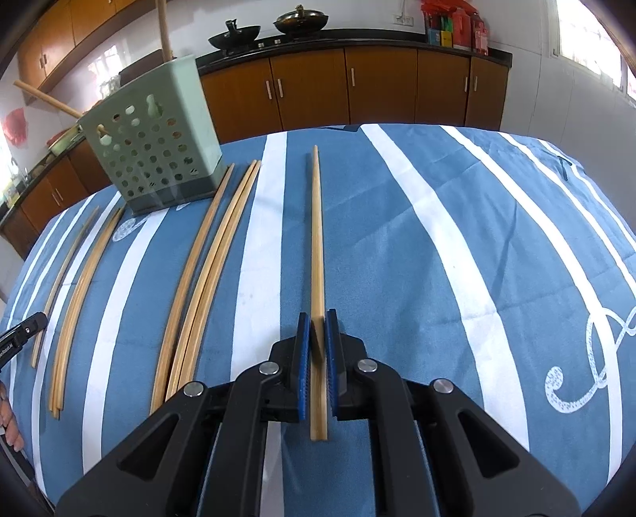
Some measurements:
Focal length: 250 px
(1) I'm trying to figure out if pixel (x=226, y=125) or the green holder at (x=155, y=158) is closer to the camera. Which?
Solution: The green holder at (x=155, y=158).
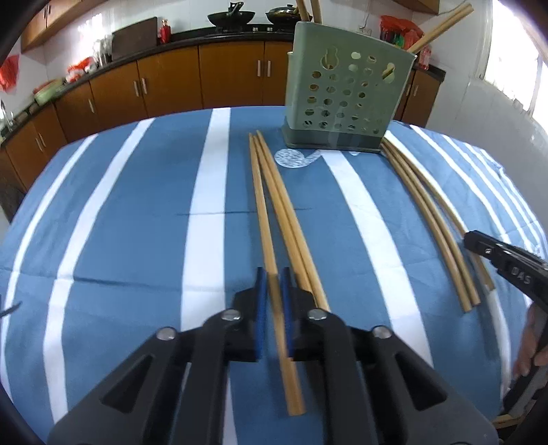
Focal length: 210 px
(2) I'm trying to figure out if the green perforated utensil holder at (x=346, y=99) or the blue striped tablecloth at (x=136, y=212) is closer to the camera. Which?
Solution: The blue striped tablecloth.
